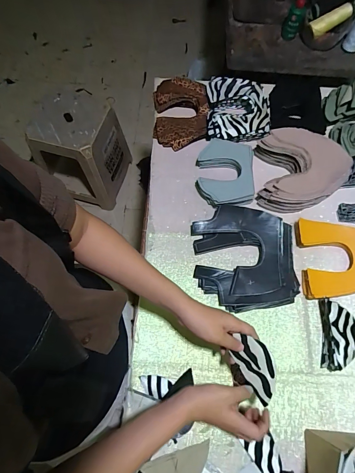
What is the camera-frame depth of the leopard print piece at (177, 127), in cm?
70.1
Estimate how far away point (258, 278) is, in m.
0.56
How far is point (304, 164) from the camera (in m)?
0.60
